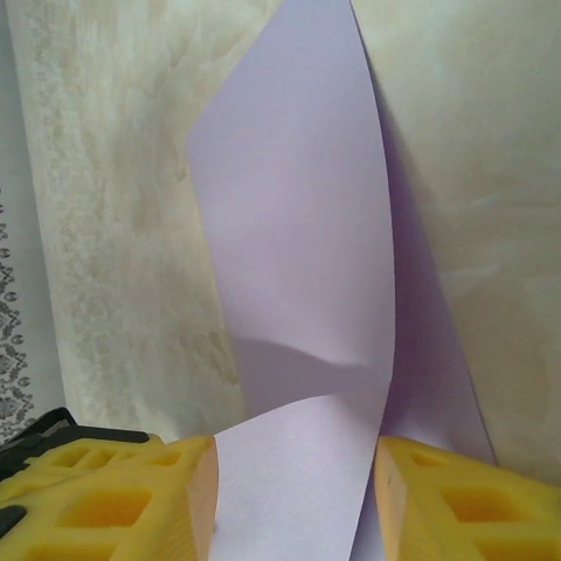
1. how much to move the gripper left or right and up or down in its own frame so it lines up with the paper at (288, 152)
2 mm to the left, then 50 mm up
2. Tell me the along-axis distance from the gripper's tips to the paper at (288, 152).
around 64 mm
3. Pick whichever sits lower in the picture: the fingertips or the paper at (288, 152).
the fingertips
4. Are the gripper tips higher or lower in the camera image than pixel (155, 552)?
higher
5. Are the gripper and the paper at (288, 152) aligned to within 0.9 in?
no
